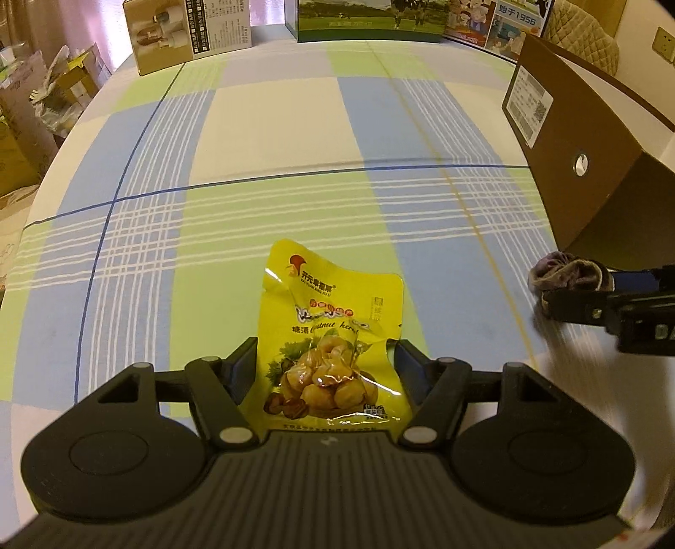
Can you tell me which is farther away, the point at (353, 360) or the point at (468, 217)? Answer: point at (468, 217)
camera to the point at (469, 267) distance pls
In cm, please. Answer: 20.1
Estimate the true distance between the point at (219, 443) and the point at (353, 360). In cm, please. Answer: 9.1
